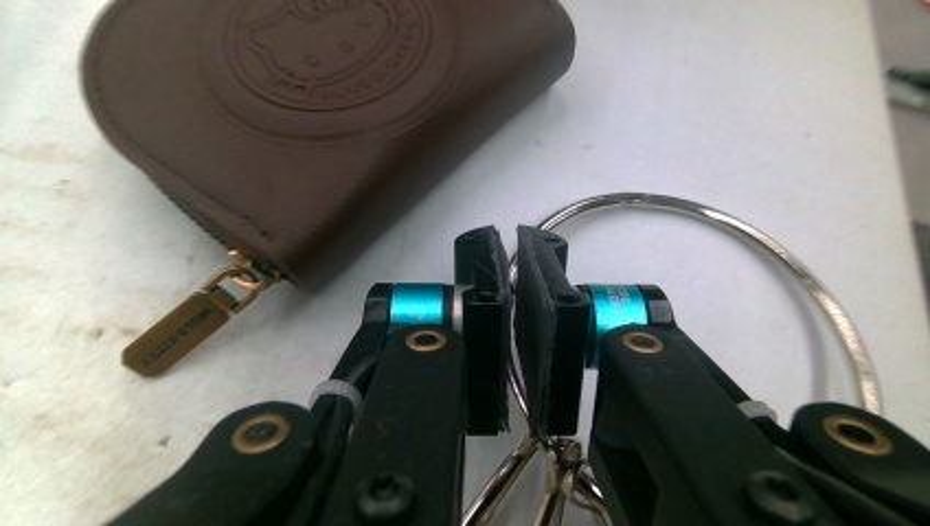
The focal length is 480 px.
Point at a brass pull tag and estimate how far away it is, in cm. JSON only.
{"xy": [205, 312], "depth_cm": 10.4}
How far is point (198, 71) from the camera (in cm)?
10.7
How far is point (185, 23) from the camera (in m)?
0.11
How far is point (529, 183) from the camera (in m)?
0.13
